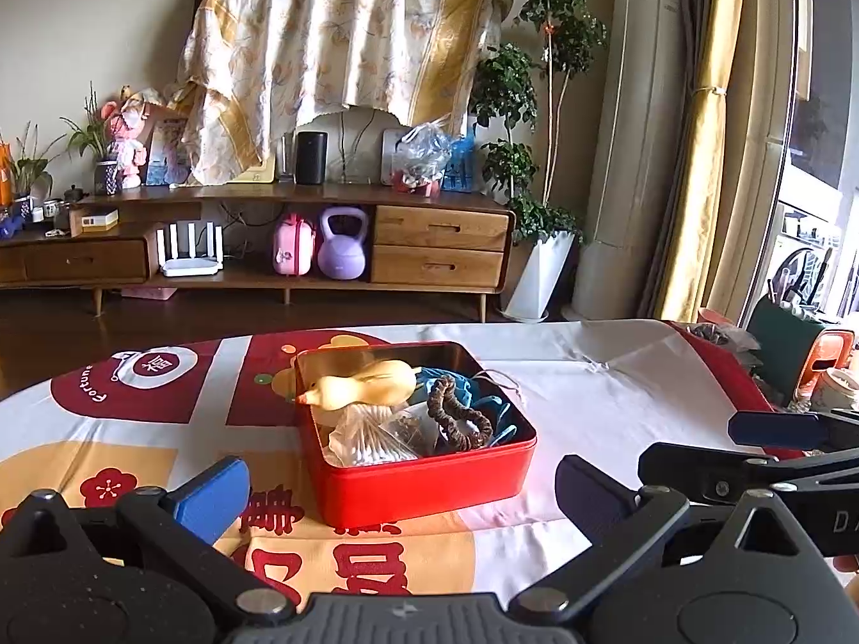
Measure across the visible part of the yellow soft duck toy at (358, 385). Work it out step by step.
True size ≈ 9.2 cm
Opposite edges: (308, 389), (416, 381)
Size in pixels = sqrt((416 - 308)^2 + (389 - 381)^2) = 108 px
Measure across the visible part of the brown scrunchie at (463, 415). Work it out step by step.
True size ≈ 6.1 cm
Opposite edges: (431, 388), (481, 446)
Size in pixels = sqrt((481 - 431)^2 + (446 - 388)^2) = 77 px
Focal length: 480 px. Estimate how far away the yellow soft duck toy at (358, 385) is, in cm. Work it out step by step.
Depth = focal length * true size / size in pixels = 480 * 9.2 / 108 = 40.9 cm
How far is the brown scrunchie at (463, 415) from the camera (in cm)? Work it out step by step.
Depth = focal length * true size / size in pixels = 480 * 6.1 / 77 = 38.0 cm
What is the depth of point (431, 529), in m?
0.36
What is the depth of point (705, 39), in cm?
120.6
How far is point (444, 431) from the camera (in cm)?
37.0
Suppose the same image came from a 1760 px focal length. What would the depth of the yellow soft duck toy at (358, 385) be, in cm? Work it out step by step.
Depth = focal length * true size / size in pixels = 1760 * 9.2 / 108 = 149.9 cm
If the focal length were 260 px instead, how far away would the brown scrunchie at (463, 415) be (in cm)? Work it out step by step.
Depth = focal length * true size / size in pixels = 260 * 6.1 / 77 = 20.6 cm
